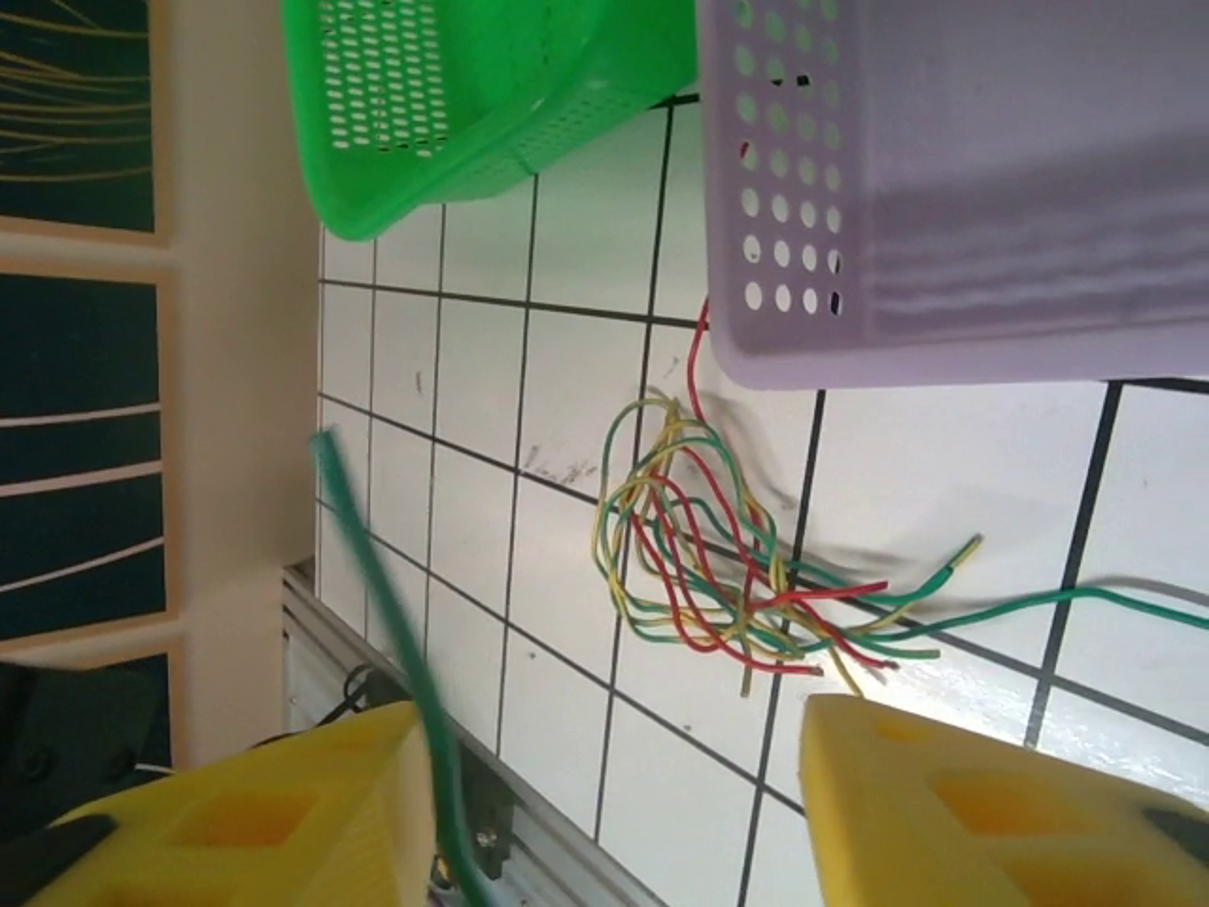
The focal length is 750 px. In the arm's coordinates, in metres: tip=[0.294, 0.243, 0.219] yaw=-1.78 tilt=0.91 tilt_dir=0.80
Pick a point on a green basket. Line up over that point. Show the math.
Green basket: pixel (425, 99)
Spot straight below the gripper: (1104, 550)
Gap right in the picture: about -0.338 m
Gap up in the picture: about 0.245 m
Picture right, in the arm's axes = (cos(yaw), sin(yaw)) = (cos(-1.78), sin(-1.78)) = (-0.208, -0.978)
Picture up, in the arm's axes = (-sin(yaw), cos(yaw)) = (0.978, -0.208)
Move = gap right * picture right + gap up * picture up = -0.338 * (-0.208, -0.978) + 0.245 * (0.978, -0.208) = (0.310, 0.280) m
New position = tip + move = (0.294, 0.243) + (0.310, 0.280) = (0.604, 0.523) m
Distance to move = sqrt(0.310^2 + 0.280^2) = 0.418 m
Lined up already (within 0.02 m)? 0.418 >= 0.02, so no
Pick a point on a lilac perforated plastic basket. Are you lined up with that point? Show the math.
Lilac perforated plastic basket: pixel (958, 188)
Spot straight below the gripper: (1104, 550)
Gap right in the picture: about -0.040 m
Gap up in the picture: about 0.120 m
Picture right, in the arm's axes = (cos(yaw), sin(yaw)) = (cos(-1.78), sin(-1.78)) = (-0.208, -0.978)
Picture up, in the arm's axes = (-sin(yaw), cos(yaw)) = (0.978, -0.208)
Move = gap right * picture right + gap up * picture up = -0.040 * (-0.208, -0.978) + 0.120 * (0.978, -0.208) = (0.126, 0.014) m
New position = tip + move = (0.294, 0.243) + (0.126, 0.014) = (0.420, 0.257) m
Distance to move = sqrt(0.126^2 + 0.014^2) = 0.127 m
Lined up (within 0.02 m)? 0.127 >= 0.02, so no
